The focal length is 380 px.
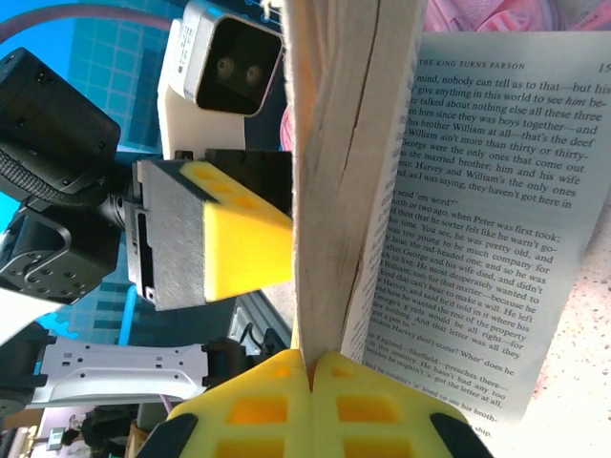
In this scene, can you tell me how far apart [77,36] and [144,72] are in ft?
0.379

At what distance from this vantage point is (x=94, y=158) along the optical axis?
206 millimetres

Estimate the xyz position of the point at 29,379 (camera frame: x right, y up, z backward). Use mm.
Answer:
(-304, -160, -404)

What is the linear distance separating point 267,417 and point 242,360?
52.6 centimetres

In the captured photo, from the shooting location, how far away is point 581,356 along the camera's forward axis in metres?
0.252

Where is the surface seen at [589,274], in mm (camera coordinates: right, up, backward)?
(195, -29, -256)

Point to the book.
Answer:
(334, 143)

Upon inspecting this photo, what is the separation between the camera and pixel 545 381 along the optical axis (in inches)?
10.60

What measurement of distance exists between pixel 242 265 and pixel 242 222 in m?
0.015

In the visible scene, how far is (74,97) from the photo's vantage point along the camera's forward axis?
199 mm

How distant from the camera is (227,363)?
1.783ft

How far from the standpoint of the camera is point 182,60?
171mm

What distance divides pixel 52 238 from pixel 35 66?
0.344 ft

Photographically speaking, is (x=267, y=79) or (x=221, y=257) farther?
(x=267, y=79)

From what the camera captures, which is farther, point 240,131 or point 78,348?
point 78,348

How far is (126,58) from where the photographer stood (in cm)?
68.1

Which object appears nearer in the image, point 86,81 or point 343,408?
point 343,408

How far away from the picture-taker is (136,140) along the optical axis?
2.376 ft
